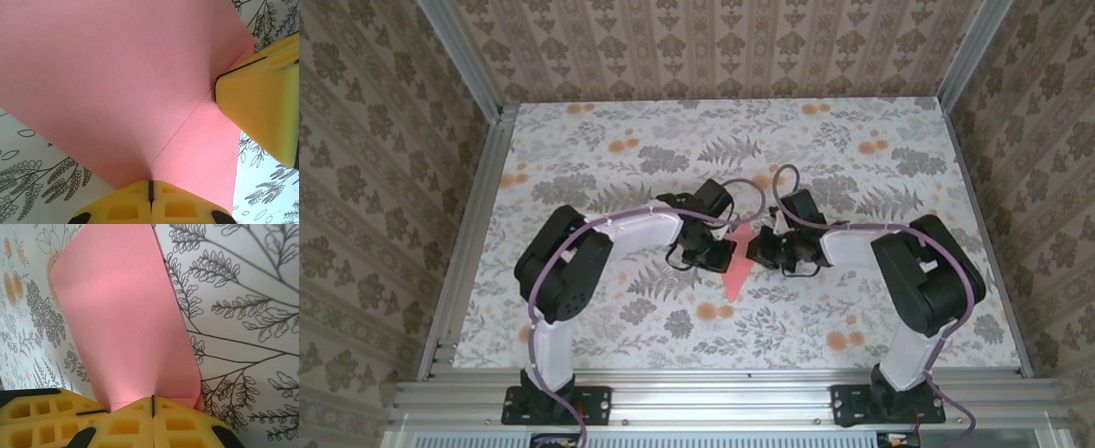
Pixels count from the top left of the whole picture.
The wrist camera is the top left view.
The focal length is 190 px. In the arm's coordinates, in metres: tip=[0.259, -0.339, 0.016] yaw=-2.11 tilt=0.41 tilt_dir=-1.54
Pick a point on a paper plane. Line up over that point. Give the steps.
Paper plane: pixel (111, 89)
Where the gripper would land: (150, 187)
Error right in the picture ≈ -0.017 m
Error up in the picture ≈ 0.049 m
Picture right, in the arm's axes = (cos(yaw), sin(yaw)) = (cos(-2.11), sin(-2.11)) = (-0.513, -0.858)
Picture up, in the arm's axes = (-sin(yaw), cos(yaw)) = (0.858, -0.513)
Move = error right × picture right + error up × picture up = -0.017 × (-0.513, -0.858) + 0.049 × (0.858, -0.513) = (0.051, -0.011) m
Goal = tip + move = (0.259, -0.339) + (0.051, -0.011) = (0.310, -0.350) m
Distance to move = √(0.051² + (-0.011)²) = 0.052 m
Already lined up (within 0.02 m)? 0.052 ≥ 0.02, so no
